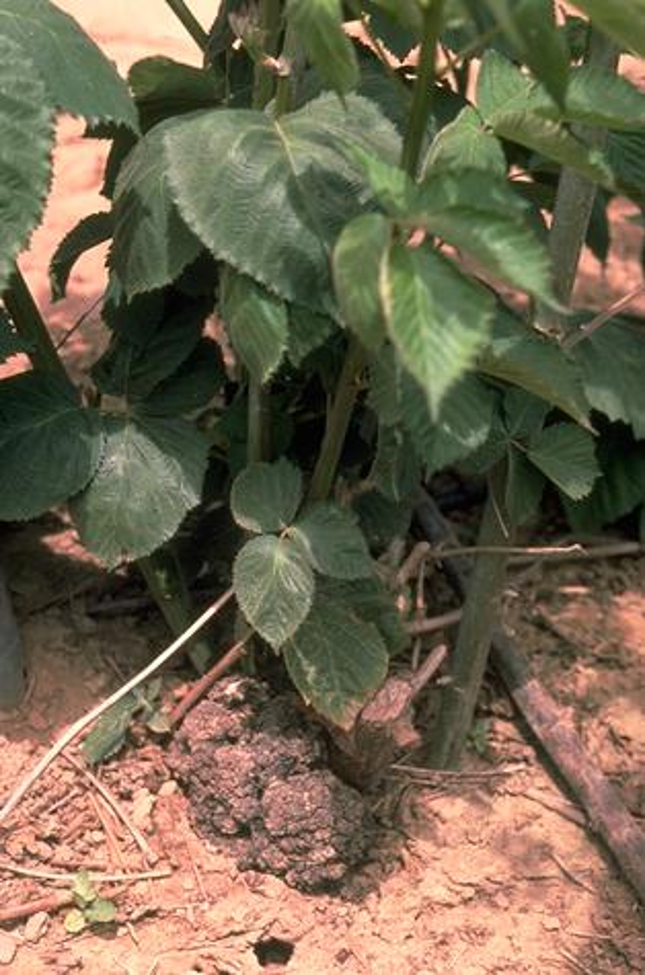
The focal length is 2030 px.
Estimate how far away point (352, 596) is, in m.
0.867
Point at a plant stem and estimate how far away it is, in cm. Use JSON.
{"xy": [576, 198], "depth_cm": 81.8}
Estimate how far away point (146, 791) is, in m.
0.934
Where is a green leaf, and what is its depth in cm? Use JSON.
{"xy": [276, 187], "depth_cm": 75.0}
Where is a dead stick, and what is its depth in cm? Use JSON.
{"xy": [118, 811], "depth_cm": 92.2}
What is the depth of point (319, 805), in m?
0.891
